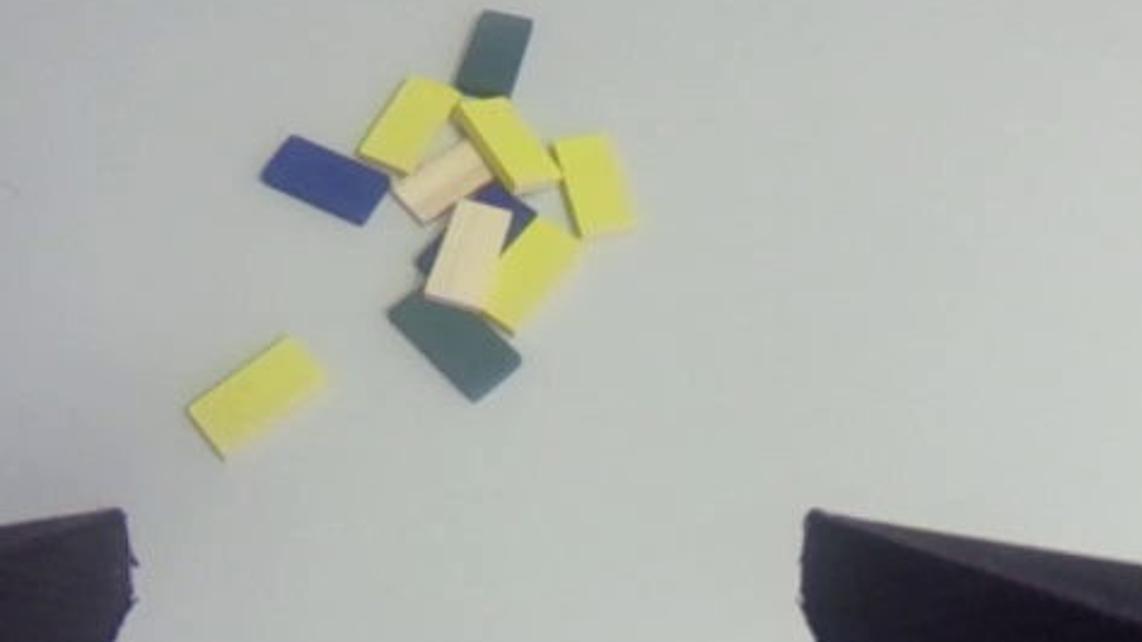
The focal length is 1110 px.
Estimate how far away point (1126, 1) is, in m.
0.472
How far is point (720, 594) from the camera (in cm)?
31.9
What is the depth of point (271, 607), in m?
0.312
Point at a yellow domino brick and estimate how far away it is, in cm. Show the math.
Location: (281, 375)
Endpoints: (203, 433), (310, 358)
Size in the image = sqrt((310 - 203)^2 + (433 - 358)^2) = 131 px
True size ≈ 4.2 cm
Distance = focal length * true size / size in the image = 1110 * 4.2 / 131 = 35.6 cm
